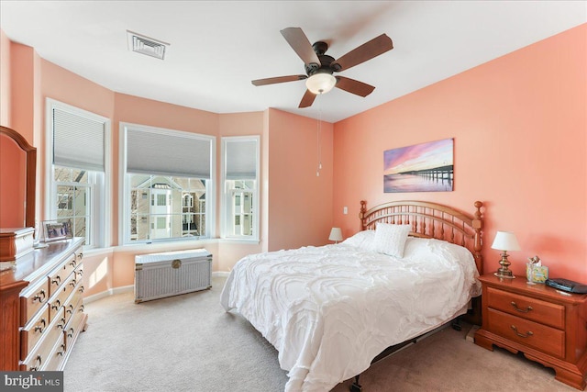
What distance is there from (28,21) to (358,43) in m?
2.92

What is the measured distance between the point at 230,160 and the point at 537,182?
159 inches

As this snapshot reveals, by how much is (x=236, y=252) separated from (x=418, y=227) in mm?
2916

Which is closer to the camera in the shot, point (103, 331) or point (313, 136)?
point (103, 331)

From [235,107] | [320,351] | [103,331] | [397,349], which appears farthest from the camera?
[235,107]

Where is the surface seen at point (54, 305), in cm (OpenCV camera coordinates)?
(-165, 75, 169)

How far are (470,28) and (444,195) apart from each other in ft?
5.79

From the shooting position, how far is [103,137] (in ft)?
11.3

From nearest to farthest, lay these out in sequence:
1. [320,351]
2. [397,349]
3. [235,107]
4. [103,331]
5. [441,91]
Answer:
[320,351], [397,349], [103,331], [441,91], [235,107]

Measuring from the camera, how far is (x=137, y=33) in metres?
2.25

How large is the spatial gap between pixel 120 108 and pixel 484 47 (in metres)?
4.56

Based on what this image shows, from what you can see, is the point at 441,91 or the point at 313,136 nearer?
the point at 441,91

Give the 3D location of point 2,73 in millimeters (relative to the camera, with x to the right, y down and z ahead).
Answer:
(-2698, -1130, 2271)

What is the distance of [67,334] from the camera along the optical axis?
1.96m

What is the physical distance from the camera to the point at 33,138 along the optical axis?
2.54 m

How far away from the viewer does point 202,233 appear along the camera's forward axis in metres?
4.32

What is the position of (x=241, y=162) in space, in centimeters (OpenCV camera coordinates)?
(-92, -58, 434)

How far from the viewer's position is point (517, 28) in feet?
7.10

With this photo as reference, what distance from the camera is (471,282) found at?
99.0 inches

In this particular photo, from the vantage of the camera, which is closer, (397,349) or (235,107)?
(397,349)

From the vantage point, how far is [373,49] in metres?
1.89

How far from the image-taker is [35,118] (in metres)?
2.58

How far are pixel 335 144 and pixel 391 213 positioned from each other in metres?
1.83
